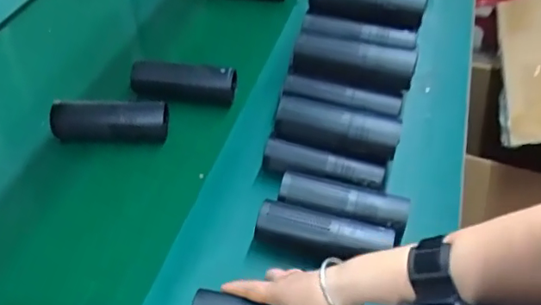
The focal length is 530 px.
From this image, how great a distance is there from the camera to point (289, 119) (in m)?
0.713

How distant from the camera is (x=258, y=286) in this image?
1.777ft

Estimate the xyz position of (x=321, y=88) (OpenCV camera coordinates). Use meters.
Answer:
(0.070, -0.088, 0.727)

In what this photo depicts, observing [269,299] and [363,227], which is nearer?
[269,299]

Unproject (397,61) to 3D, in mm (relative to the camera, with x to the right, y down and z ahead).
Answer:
(173, -124, 723)

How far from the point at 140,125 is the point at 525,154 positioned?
80.2cm

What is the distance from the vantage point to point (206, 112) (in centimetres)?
84.9

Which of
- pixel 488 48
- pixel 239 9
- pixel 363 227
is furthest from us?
pixel 488 48

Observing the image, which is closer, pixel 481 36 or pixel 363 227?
pixel 363 227

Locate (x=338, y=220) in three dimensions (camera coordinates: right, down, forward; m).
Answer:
(0.082, 0.082, 0.633)

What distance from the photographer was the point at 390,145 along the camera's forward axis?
0.696 m

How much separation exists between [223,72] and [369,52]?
0.240 m

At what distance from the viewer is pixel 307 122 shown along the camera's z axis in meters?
0.711

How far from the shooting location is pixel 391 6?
77.2cm

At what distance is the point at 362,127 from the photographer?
69.5 centimetres

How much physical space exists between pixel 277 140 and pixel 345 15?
0.717 ft

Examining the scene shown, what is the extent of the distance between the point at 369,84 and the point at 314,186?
0.167 m

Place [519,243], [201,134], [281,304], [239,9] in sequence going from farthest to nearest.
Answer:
[239,9] → [201,134] → [281,304] → [519,243]

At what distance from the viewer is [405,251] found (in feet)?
1.506

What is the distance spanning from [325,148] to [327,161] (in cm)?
1.8

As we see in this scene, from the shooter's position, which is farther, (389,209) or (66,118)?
(66,118)

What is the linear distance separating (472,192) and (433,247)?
0.962 metres

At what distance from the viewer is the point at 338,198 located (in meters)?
0.673
